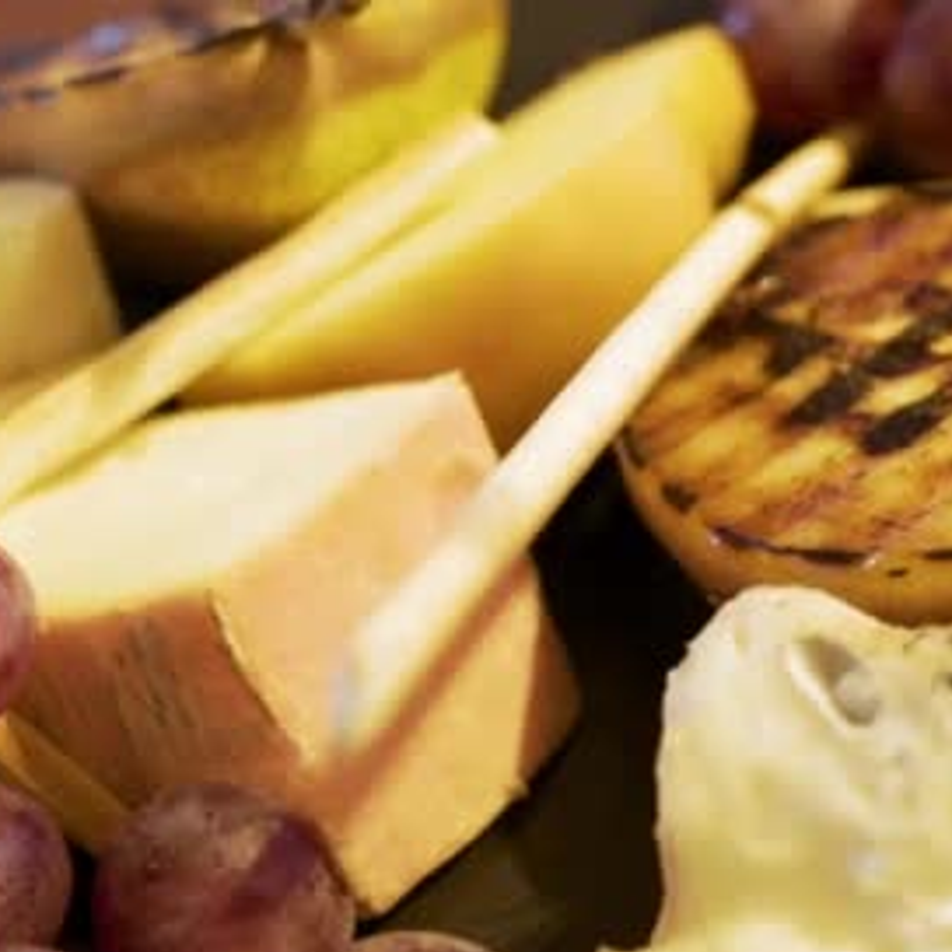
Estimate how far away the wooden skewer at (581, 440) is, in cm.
27.7
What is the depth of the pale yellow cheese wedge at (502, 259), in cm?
31.4
